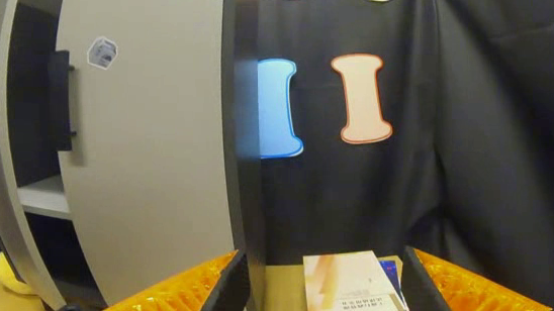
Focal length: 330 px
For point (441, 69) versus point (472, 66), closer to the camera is point (472, 66).
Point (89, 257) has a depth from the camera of 47.5 cm.
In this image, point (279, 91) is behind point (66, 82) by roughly 46.1 cm.
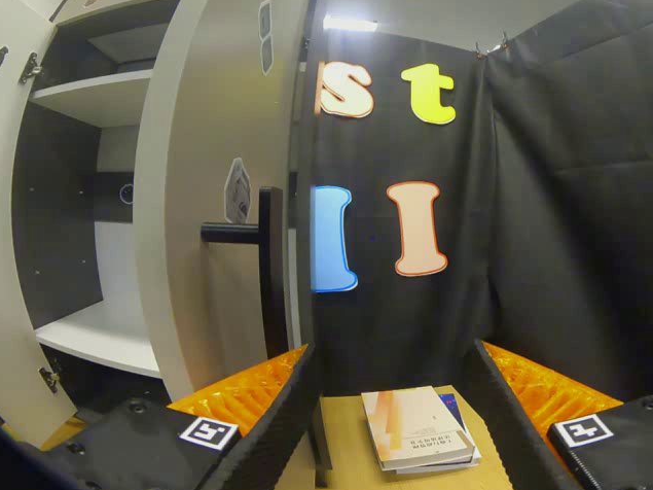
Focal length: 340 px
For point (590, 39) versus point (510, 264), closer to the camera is point (590, 39).
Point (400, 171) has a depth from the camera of 92.6 cm.
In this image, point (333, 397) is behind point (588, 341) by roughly 30.2 cm.
